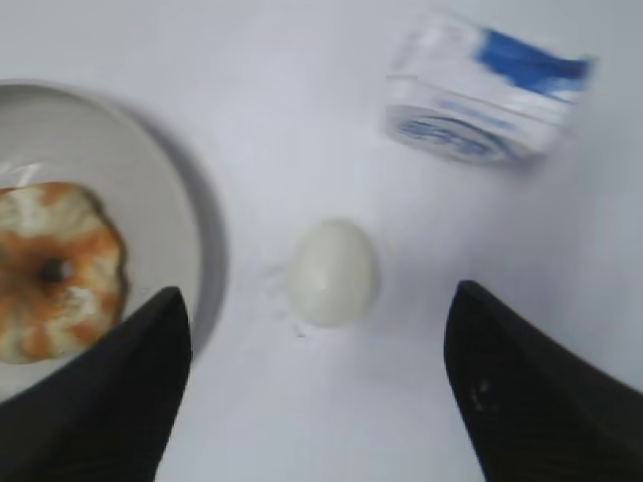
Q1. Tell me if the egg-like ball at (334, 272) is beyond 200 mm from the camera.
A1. Yes

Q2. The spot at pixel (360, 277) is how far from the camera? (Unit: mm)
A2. 310 mm

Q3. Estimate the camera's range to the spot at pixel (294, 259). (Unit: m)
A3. 0.305 m

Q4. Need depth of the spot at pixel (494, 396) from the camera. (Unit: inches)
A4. 3.7 in

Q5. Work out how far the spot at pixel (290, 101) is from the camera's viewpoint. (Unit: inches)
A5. 11.7 in

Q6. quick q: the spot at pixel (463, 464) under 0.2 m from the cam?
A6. No

